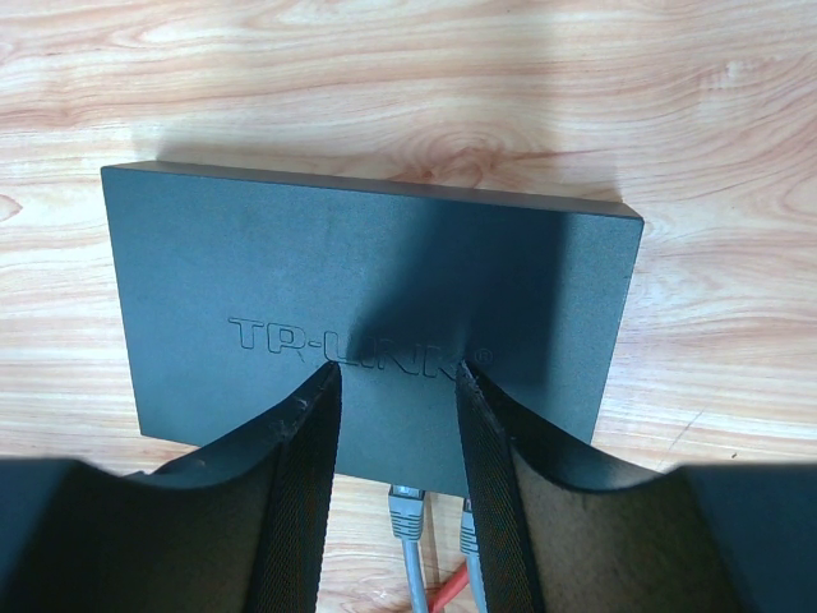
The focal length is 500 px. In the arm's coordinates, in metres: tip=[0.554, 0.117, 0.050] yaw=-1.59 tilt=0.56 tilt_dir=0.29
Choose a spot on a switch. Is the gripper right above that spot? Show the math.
Switch: at (369, 256)
Going straight down, the gripper lands at: (401, 366)
Gap right in the image ≈ -0.009 m
Gap up in the image ≈ 0.035 m
Image right, in the arm's axes = (cos(yaw), sin(yaw)) = (cos(-1.59), sin(-1.59)) = (-0.019, -1.000)
Image up, in the arm's axes = (-sin(yaw), cos(yaw)) = (1.000, -0.019)
Move = gap right * image right + gap up * image up = -0.009 * (-0.019, -1.000) + 0.035 * (1.000, -0.019) = (0.035, 0.008) m
Goal = tip + move = (0.554, 0.117) + (0.035, 0.008) = (0.589, 0.125) m
Length of the move = sqrt(0.035^2 + 0.008^2) = 0.036 m
Lined up (within 0.02 m)? 0.036 >= 0.02, so no
